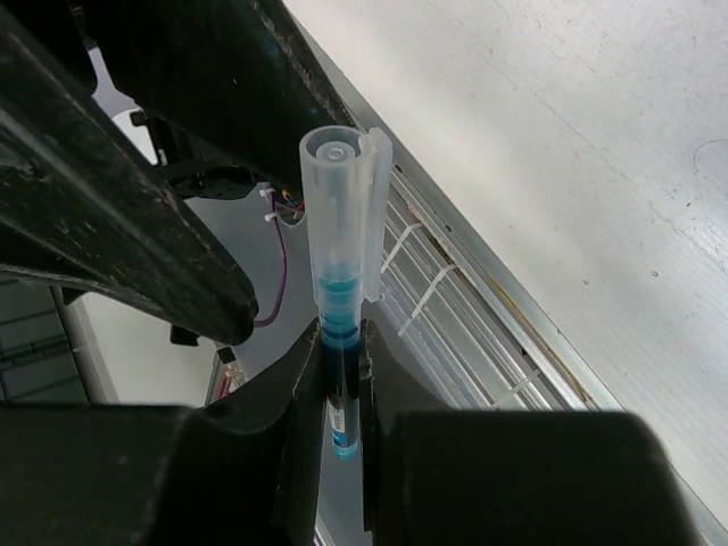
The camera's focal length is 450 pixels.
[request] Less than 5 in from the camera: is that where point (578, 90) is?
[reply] No.
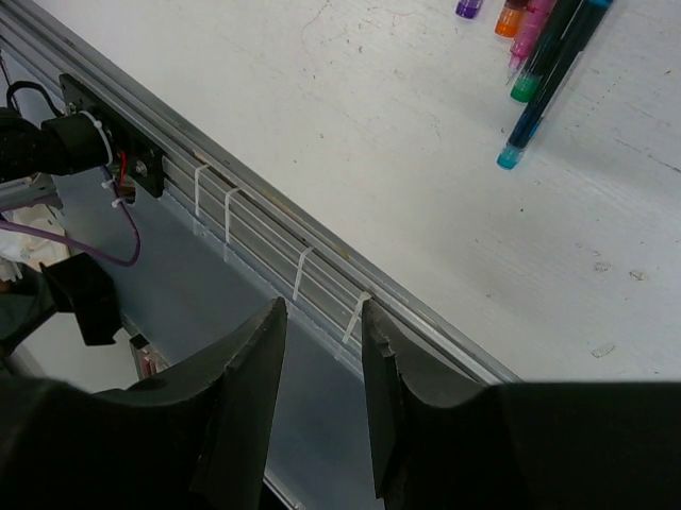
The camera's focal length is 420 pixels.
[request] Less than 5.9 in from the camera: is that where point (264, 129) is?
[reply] No.
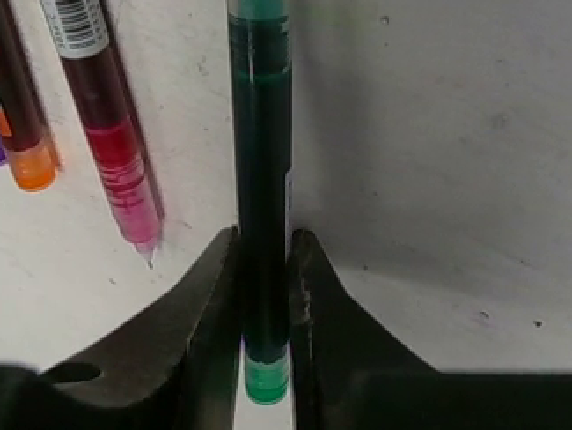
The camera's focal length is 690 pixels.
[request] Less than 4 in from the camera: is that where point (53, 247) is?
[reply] No.
